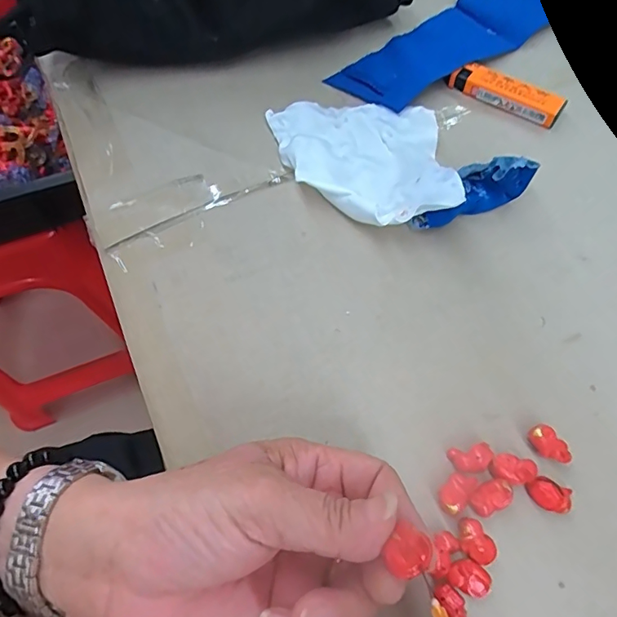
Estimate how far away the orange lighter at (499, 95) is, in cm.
34.7
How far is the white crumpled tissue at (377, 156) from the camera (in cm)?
31.5
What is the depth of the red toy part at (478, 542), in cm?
22.8
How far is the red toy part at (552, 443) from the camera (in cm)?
24.9
